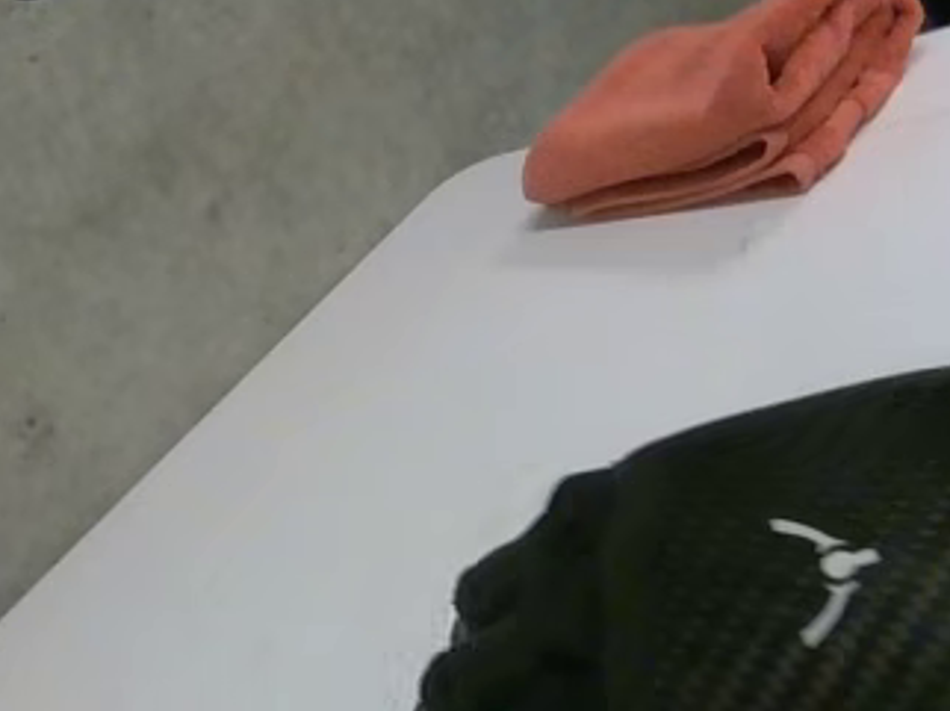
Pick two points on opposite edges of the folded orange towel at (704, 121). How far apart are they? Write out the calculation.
Real size ≈ 25.8 cm
Endpoints: (526, 196), (915, 33)
Size in pixels = √((915 − 526)² + (196 − 33)²) = 422 px
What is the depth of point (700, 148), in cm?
64.9
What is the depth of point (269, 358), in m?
0.843
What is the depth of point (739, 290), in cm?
57.4
